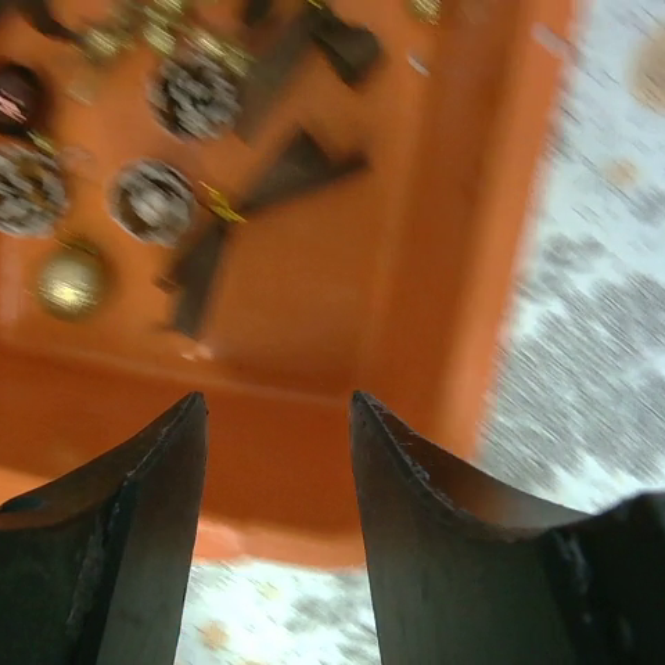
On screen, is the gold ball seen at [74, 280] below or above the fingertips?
Above

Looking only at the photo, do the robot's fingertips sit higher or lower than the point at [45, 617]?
Higher

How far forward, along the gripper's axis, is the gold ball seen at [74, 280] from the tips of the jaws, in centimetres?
13.0 cm

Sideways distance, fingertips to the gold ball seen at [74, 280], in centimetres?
Left 10.9 cm

